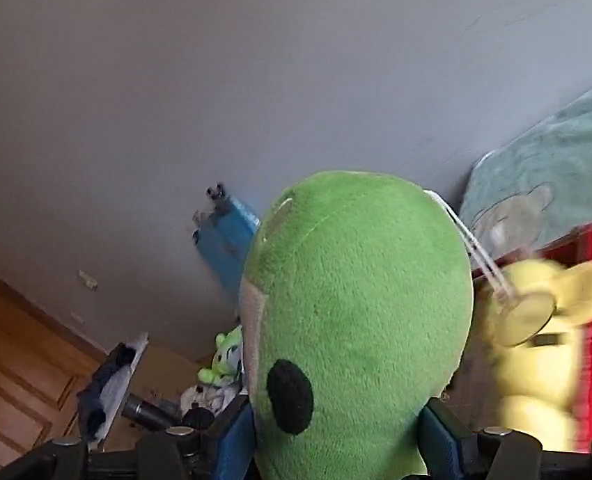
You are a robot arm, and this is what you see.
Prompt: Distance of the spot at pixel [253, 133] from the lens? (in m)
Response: I'd estimate 0.903 meters.

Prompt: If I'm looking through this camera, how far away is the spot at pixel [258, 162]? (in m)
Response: The depth is 0.957 meters.

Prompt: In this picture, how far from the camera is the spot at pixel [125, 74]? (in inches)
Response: The camera is 35.9 inches from the spot at pixel [125, 74].

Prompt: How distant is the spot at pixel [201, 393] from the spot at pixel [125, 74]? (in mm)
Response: ~738 millimeters

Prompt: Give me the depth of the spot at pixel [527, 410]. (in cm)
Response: Its depth is about 18.7 centimeters.

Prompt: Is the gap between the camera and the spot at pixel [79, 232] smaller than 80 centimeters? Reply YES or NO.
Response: NO

